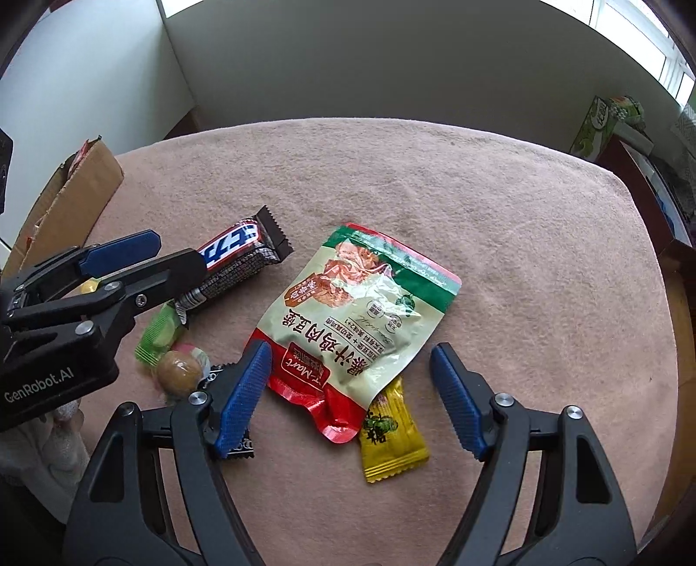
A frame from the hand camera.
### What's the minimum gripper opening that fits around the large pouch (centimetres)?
I'd say 6.5 centimeters.

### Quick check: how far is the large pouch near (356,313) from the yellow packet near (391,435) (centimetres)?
roughly 5.5 centimeters

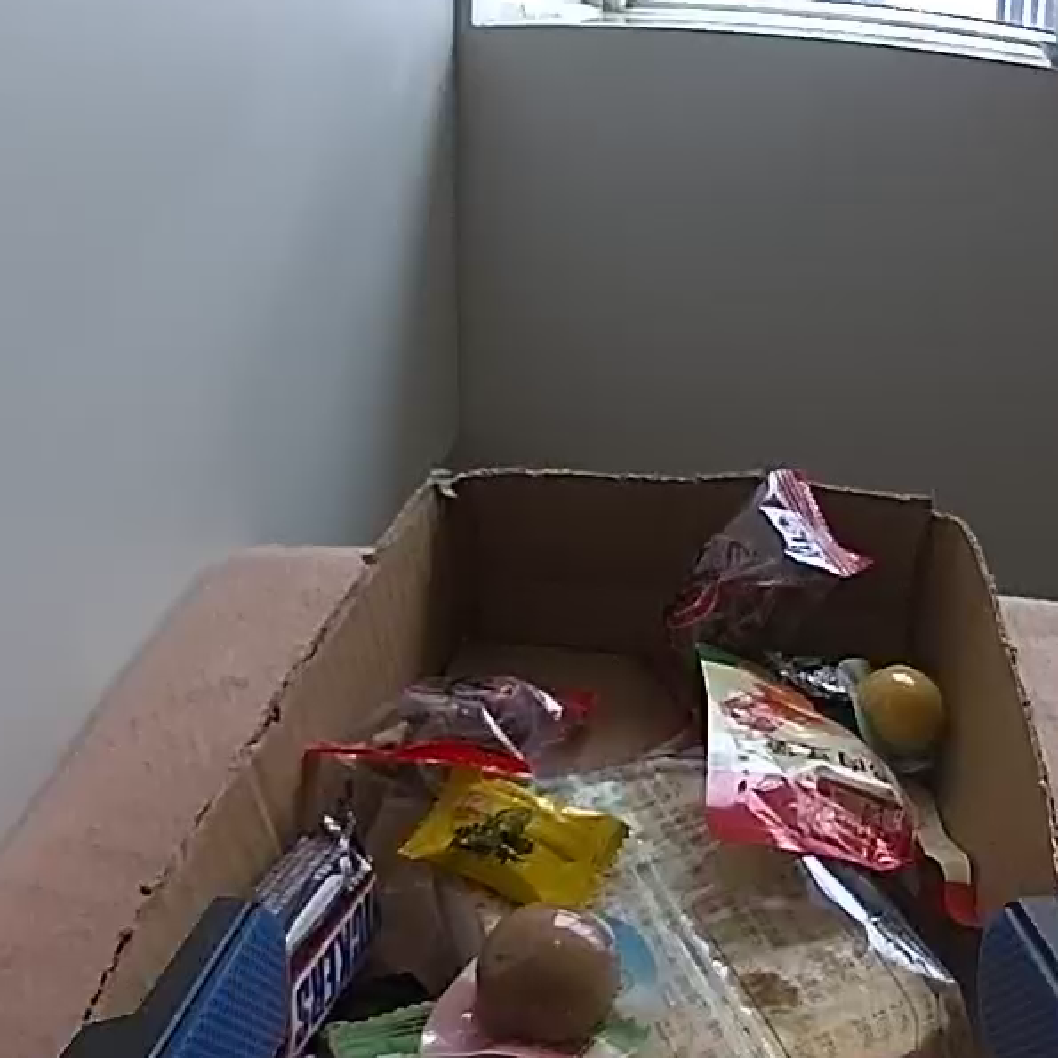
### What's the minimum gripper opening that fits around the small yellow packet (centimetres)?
I'd say 2.5 centimeters.

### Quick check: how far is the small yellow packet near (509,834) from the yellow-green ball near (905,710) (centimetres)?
roughly 11.7 centimeters

